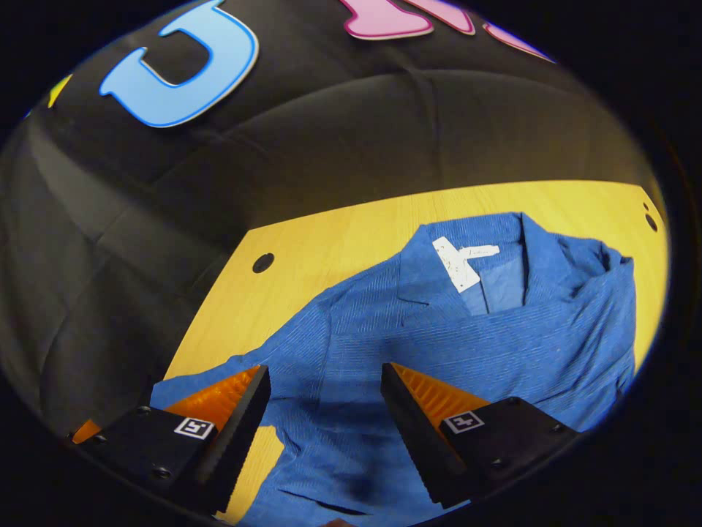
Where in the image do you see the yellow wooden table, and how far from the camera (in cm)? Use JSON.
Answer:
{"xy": [322, 242], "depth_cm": 42.5}

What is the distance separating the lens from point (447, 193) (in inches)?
15.22

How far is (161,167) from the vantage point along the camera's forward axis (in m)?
0.36

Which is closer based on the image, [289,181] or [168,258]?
[289,181]

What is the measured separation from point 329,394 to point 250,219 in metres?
0.49

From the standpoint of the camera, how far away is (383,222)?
15.65 inches

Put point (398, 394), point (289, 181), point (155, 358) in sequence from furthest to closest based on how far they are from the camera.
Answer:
point (155, 358)
point (289, 181)
point (398, 394)

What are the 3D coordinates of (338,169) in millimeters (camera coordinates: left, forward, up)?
(18, 387, 190)

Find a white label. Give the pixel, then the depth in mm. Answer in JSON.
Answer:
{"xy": [458, 260], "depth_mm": 279}

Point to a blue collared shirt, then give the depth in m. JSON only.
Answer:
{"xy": [469, 329], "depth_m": 0.211}

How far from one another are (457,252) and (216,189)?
497 mm

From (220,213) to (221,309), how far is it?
0.929 feet

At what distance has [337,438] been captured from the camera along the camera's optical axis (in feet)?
0.57

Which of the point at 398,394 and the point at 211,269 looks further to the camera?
the point at 211,269

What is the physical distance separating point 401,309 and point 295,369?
0.506 ft

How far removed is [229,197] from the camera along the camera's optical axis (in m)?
0.47

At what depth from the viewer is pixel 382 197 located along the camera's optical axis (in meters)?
0.44

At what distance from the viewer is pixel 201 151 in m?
0.34

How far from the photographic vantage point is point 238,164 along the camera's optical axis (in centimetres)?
37.6

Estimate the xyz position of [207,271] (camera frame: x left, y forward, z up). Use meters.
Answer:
(0.486, 0.688, -0.031)
